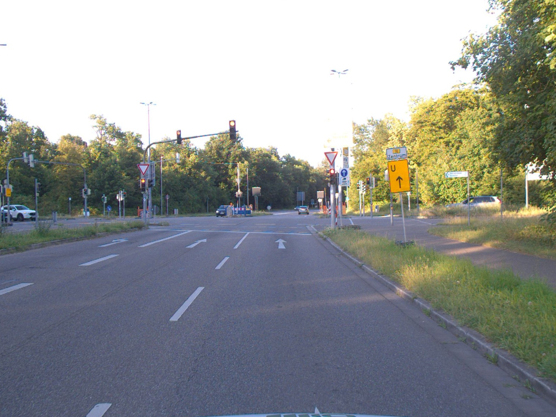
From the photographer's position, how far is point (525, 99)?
66.3 feet

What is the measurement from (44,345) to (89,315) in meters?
1.66

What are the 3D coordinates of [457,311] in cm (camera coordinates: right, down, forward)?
(236, 129, 738)

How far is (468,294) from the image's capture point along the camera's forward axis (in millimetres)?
8222

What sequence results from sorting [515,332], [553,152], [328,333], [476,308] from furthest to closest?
[553,152] → [476,308] → [328,333] → [515,332]

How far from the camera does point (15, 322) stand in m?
7.22

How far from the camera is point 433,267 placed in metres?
11.3

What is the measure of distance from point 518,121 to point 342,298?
13.1 meters

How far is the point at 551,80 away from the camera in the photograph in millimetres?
15883

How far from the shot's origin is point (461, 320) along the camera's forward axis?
23.0 feet

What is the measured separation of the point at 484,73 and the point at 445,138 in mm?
57099

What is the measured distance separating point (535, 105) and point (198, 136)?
22.5m

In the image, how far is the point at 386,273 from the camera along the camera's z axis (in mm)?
11794

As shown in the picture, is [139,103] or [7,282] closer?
[7,282]

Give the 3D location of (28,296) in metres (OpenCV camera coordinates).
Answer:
(-4.09, 1.38, 9.26)

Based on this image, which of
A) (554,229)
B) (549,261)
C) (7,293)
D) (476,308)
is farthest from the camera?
(554,229)

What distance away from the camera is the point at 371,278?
11742 mm

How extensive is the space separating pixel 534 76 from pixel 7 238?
56.7 ft

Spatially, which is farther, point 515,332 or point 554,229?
point 554,229

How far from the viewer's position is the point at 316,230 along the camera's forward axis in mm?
30826

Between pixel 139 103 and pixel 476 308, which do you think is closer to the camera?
pixel 476 308

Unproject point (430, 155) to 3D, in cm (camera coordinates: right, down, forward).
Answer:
(2049, -673, 7544)

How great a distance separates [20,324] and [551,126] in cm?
1438
